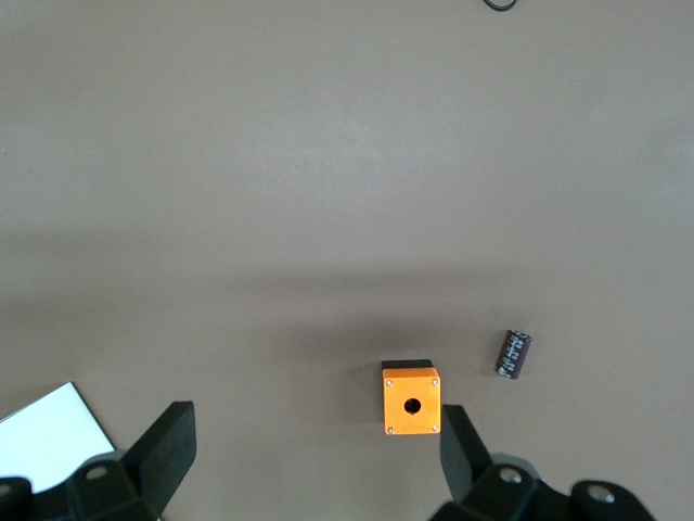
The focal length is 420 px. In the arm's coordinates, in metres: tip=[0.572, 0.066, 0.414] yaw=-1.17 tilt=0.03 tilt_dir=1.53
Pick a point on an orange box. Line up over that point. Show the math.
Orange box: pixel (410, 388)
Going straight down, the gripper lands at: (346, 273)
Gap right in the picture ≈ 0.081 m
Gap up in the picture ≈ -0.141 m
Picture right, in the arm's axes = (cos(yaw), sin(yaw)) = (cos(-1.17), sin(-1.17)) = (0.390, -0.921)
Picture up, in the arm's axes = (-sin(yaw), cos(yaw)) = (0.921, 0.390)
Move = gap right × picture right + gap up × picture up = 0.081 × (0.390, -0.921) + (-0.141) × (0.921, 0.390) = (-0.098, -0.130) m
Target = tip + move = (0.572, 0.066) + (-0.098, -0.130) = (0.474, -0.064) m
Length of the move = √((-0.098)² + (-0.130)²) = 0.163 m
Lined up to begin with (within 0.02 m)? 0.163 ≥ 0.02, so no
